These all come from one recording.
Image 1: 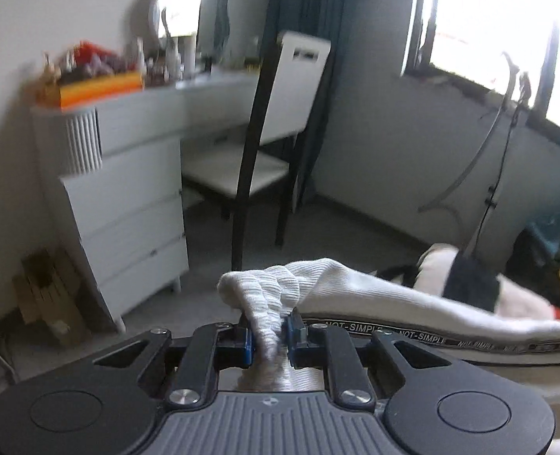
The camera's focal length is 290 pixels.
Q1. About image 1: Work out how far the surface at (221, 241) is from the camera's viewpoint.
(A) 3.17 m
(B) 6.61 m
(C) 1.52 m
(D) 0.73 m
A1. C

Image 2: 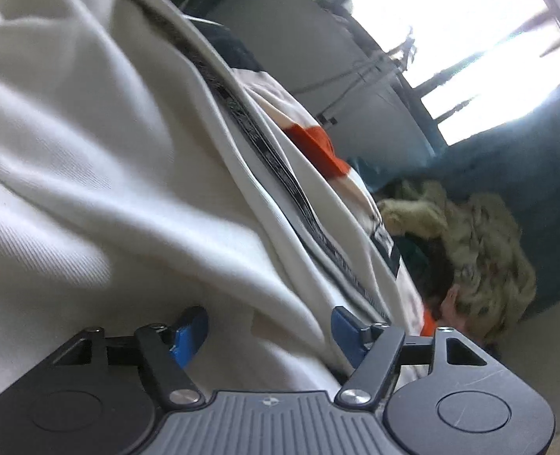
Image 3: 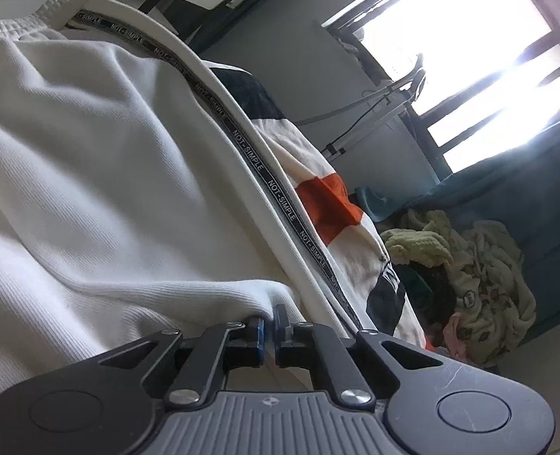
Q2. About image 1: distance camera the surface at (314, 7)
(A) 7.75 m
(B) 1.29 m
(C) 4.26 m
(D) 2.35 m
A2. B

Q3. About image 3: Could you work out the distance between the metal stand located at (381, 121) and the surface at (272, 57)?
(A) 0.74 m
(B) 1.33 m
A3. A

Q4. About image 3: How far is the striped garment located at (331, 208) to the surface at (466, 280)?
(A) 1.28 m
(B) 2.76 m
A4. A

